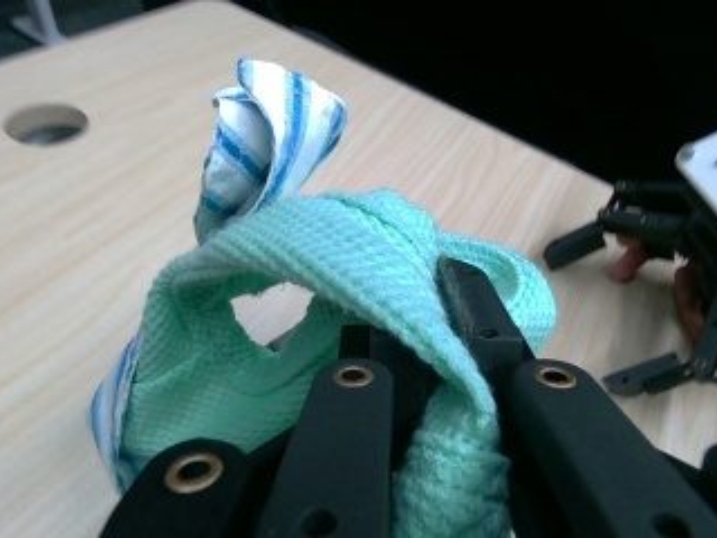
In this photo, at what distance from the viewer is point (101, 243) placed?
282 millimetres

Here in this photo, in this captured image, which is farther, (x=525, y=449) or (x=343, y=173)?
(x=343, y=173)

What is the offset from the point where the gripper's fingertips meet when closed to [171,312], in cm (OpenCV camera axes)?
(-6.2, 0.4, 1.1)

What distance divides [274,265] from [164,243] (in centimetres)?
22.3

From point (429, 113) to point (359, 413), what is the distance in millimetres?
412

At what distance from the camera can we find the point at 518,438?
0.071m

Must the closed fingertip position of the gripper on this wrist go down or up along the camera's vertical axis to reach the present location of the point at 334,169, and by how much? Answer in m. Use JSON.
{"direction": "up", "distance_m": 0.081}

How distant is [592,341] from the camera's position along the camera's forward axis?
11.69 inches

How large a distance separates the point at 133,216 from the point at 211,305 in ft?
0.645

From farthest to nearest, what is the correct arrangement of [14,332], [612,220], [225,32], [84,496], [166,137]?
[225,32]
[166,137]
[612,220]
[14,332]
[84,496]

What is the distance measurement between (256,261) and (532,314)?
0.067 meters

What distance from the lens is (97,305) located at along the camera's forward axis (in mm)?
255

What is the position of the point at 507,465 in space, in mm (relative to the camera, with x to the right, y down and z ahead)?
(22, 29, 72)

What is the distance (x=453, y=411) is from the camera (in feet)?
0.255

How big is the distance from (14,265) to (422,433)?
0.269 metres

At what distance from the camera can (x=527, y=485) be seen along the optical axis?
0.218 feet

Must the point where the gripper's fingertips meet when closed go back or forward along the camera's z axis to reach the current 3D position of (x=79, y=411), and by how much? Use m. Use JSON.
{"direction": "forward", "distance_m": 0.108}

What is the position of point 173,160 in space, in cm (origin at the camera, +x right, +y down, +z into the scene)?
(-12.7, -7.5, 33.8)

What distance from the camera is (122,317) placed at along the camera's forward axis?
253 mm

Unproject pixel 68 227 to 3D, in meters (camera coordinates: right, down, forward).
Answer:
(-0.167, -0.024, 0.284)

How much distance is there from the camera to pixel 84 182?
310 millimetres

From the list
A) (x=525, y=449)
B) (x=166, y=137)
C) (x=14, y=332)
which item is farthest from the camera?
(x=166, y=137)

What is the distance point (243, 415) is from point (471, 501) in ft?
0.245

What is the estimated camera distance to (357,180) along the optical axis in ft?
1.179

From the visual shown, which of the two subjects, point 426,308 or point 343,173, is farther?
point 343,173

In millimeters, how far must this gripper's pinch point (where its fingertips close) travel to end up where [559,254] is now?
236

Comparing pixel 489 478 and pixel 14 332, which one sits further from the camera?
pixel 14 332
